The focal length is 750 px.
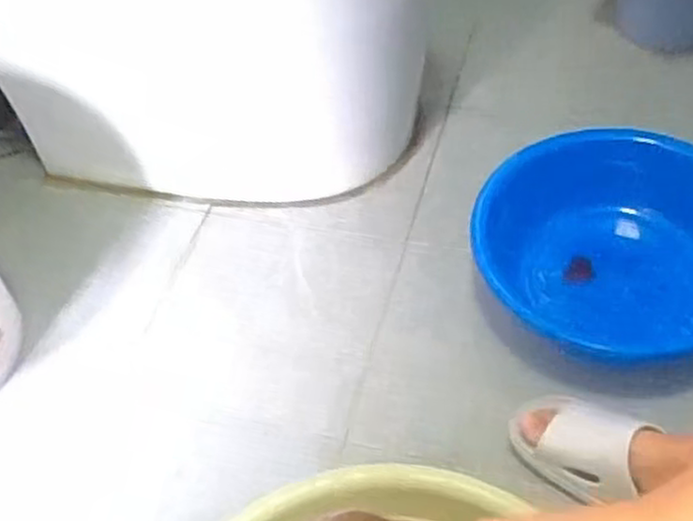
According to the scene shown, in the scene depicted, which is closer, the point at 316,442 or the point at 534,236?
the point at 316,442

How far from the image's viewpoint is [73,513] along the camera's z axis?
2.759 ft

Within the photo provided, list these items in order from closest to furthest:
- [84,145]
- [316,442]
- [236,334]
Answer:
[316,442] < [236,334] < [84,145]

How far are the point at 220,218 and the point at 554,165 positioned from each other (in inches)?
18.30

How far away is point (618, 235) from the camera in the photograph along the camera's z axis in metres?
0.956

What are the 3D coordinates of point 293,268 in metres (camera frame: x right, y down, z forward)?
(-0.070, 0.011, 1.006)

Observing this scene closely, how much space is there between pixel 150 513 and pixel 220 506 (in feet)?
0.254

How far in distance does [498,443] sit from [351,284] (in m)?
0.284

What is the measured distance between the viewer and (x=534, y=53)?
1.181 metres

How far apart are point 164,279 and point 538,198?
510 mm

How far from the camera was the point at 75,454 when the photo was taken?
0.884 metres

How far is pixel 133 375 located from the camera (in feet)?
3.118

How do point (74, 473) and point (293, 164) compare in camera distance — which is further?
point (293, 164)

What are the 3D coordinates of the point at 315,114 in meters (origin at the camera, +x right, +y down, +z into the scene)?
(-0.044, -0.206, 1.064)

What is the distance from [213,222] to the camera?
42.41 inches

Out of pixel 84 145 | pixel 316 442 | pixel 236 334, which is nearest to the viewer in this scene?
pixel 316 442

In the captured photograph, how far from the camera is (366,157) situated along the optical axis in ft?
3.699

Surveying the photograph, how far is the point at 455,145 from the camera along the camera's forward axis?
1.158 metres

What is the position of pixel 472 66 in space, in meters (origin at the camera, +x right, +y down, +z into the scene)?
(0.195, -0.301, 1.147)

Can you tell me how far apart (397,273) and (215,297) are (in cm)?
23.9

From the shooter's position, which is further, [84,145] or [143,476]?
[84,145]

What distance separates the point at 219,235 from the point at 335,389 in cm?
29.4

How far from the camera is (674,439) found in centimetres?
67.8
